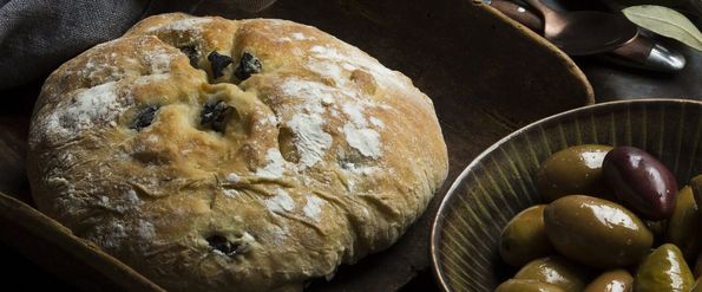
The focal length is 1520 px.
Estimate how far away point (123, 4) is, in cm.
55.6
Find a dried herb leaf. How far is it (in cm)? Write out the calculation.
Pixel: (666, 24)
Endpoints: (624, 8), (701, 38)
Span in pixels = sqrt((701 - 624)**2 + (38 - 8)**2) = 83 px
True span ~ 3.0 cm
Distance = focal length * true span / span in pixels = 1520 * 3.0 / 83 = 54.9 cm
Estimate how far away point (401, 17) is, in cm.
57.7
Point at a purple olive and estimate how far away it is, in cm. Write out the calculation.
Pixel: (641, 182)
Endpoints: (610, 151), (671, 212)
Span in pixels = sqrt((671 - 610)**2 + (212 - 151)**2) = 86 px
True span ~ 2.5 cm
Distance = focal length * true span / span in pixels = 1520 * 2.5 / 86 = 44.2 cm
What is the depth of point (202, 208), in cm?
45.0
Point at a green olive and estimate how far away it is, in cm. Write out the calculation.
Pixel: (596, 232)
Endpoints: (544, 215), (650, 247)
Span in pixels = sqrt((650 - 544)**2 + (247 - 215)**2) = 111 px
True span ~ 3.2 cm
Distance = focal length * true span / span in pixels = 1520 * 3.2 / 111 = 43.8 cm
